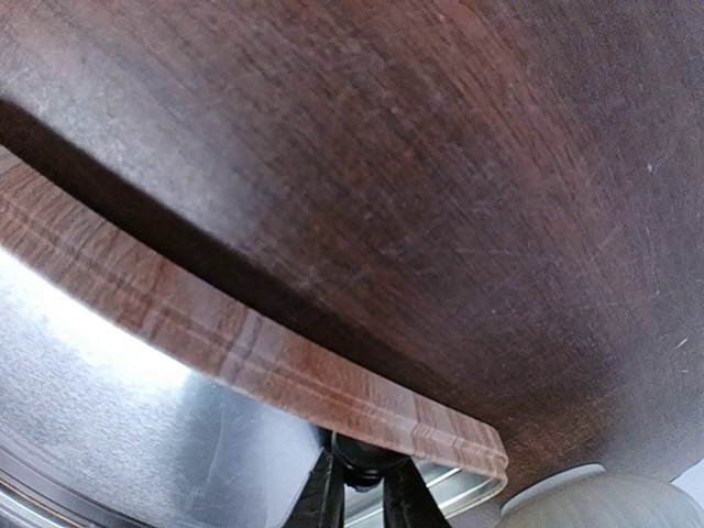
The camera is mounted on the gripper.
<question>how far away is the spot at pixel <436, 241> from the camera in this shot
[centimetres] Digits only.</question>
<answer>6.2</answer>
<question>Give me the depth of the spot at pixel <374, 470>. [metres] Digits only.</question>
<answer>0.077</answer>
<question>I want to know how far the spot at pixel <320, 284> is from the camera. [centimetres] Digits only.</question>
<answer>6.5</answer>
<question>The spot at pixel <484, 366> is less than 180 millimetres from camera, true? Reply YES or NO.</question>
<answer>YES</answer>
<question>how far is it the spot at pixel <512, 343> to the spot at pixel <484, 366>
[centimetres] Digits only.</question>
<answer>0.9</answer>
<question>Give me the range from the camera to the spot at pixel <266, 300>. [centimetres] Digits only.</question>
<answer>6.6</answer>
